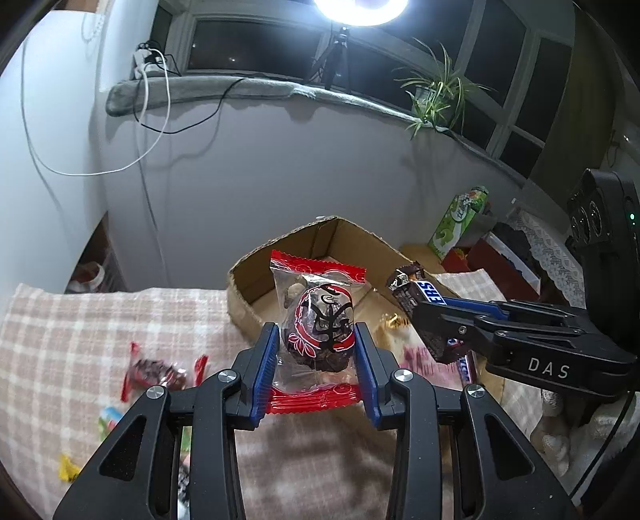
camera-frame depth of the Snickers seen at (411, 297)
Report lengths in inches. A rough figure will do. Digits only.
6
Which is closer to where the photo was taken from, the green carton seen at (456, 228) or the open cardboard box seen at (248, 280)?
open cardboard box
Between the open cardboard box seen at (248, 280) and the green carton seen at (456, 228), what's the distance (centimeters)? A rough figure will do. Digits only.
83
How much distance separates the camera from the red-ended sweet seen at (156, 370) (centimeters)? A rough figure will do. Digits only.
14
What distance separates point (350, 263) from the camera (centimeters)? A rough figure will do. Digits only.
31
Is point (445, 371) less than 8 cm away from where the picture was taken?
no
